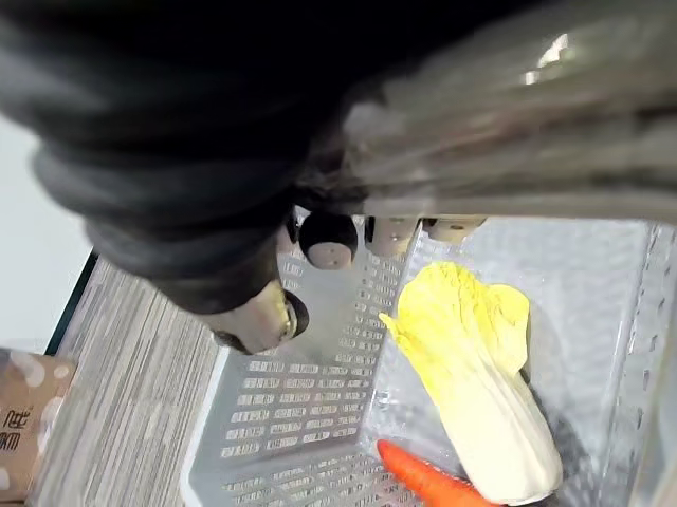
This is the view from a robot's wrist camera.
(1) Tell me if point (502, 279) is farther away than point (169, 264).
Solution: yes
(2) From where the camera is, is point (22, 353) the more distant one compared to point (302, 312)?
Solution: yes
(3) Estimate the true distance between point (302, 312) and point (89, 313). I need it in centimeters. Round it.
Solution: 155
(4) Measure point (47, 418) to point (502, 279), straight line. I need it in centimeters. Round it.
Solution: 156
(5) Based on this photo, what's the distance between point (22, 353) and point (169, 264) (centimeters)? Round it.
Solution: 152
